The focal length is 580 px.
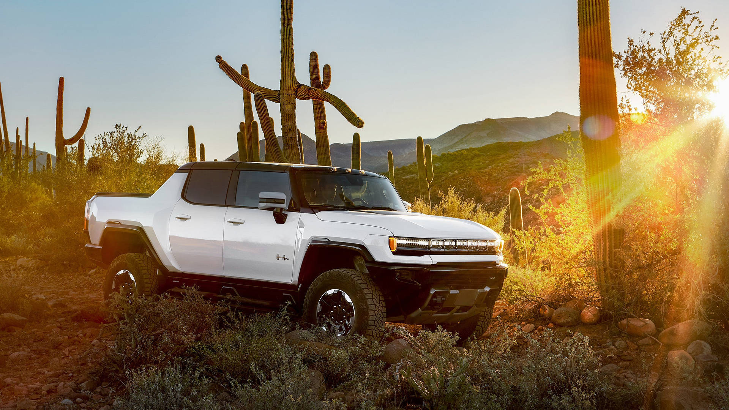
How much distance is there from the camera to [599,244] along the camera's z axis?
769cm

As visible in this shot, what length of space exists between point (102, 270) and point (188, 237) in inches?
274

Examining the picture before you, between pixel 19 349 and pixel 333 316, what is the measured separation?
3.42 metres

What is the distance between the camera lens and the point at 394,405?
425cm

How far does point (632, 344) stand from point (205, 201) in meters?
5.13

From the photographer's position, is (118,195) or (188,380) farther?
(118,195)

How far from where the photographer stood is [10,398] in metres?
4.74

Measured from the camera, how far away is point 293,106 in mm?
14617

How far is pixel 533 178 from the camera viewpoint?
41.5 ft

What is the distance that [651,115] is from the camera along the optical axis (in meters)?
10.5

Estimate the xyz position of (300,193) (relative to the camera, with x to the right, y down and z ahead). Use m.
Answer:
(-0.70, -0.12, 6.43)

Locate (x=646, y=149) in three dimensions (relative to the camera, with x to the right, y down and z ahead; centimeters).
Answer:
(440, -87, 909)

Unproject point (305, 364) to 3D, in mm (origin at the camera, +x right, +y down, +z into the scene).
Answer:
(-517, 1394, 5105)

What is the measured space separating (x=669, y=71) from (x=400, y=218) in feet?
24.0

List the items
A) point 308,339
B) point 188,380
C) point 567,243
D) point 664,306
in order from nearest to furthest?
1. point 188,380
2. point 308,339
3. point 664,306
4. point 567,243

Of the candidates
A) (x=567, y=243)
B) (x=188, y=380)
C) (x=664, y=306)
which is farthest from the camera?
(x=567, y=243)

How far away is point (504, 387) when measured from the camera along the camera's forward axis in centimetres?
426

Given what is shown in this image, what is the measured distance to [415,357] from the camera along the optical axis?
4770mm

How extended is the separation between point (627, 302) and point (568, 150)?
14.9 feet

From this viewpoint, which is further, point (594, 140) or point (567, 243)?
point (567, 243)

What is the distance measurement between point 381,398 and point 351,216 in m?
2.10

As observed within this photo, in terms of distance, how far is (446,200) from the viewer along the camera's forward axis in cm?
2181

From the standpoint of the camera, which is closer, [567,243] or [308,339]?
[308,339]
